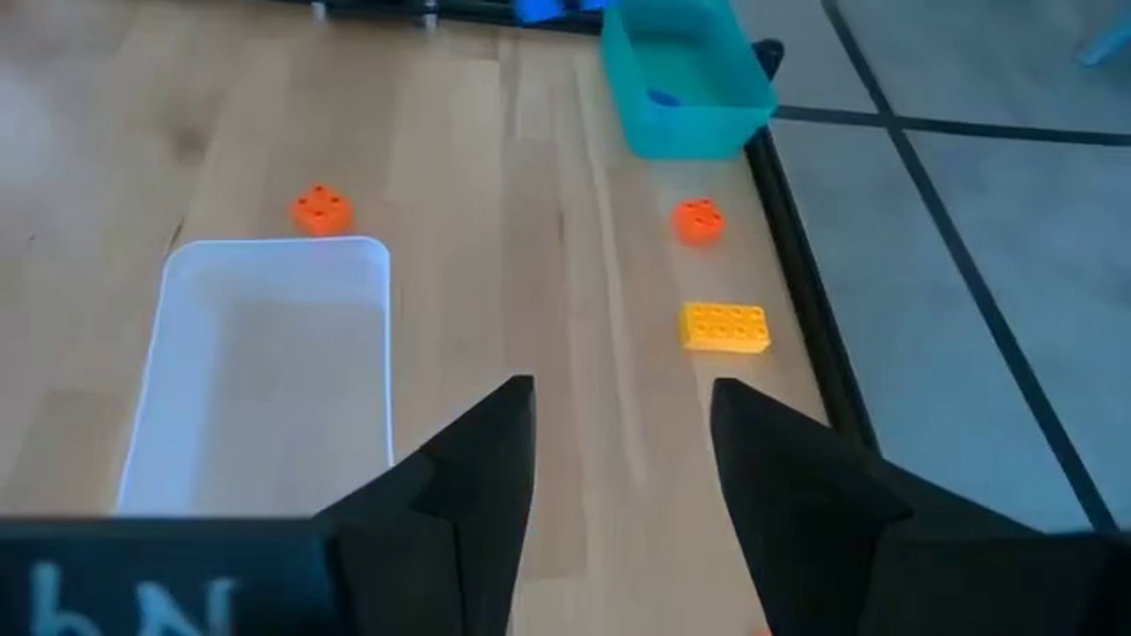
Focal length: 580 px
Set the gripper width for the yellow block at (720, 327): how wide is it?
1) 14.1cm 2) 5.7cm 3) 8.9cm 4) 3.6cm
4
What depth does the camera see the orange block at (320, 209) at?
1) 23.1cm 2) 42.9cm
2
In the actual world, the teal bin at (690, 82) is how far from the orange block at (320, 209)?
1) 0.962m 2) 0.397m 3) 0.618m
2
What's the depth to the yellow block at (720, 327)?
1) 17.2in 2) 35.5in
1
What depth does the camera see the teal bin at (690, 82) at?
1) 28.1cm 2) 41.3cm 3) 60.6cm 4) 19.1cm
3
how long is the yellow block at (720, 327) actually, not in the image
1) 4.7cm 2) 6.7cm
2
